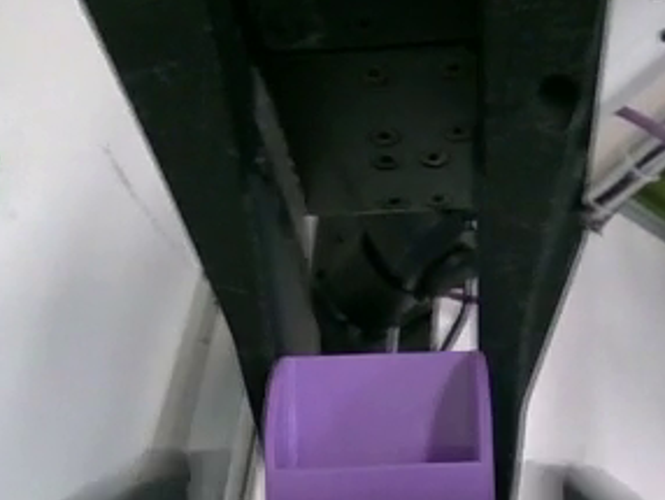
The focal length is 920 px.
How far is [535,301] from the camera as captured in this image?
0.151 meters

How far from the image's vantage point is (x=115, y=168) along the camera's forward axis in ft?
2.072

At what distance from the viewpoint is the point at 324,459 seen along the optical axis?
0.461ft

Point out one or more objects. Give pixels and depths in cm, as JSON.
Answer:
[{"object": "purple brick", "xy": [380, 470], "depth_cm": 12.4}]

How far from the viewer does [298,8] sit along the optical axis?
0.537 ft

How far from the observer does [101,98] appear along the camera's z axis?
664 mm

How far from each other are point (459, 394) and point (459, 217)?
0.411 m

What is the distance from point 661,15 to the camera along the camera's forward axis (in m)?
0.467

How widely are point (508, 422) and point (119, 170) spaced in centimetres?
51.5

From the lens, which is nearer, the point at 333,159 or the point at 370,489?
the point at 370,489

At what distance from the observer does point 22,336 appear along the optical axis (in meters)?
0.520

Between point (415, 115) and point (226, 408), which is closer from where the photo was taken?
point (415, 115)

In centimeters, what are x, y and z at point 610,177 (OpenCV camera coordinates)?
(27.2, -7.0, 89.0)

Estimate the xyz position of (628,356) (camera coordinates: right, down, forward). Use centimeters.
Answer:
(27.7, 9.9, 83.0)

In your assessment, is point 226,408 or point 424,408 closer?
point 424,408

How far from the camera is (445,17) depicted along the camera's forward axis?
16.5cm

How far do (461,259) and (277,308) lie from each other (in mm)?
410

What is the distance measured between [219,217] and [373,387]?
3.8 centimetres
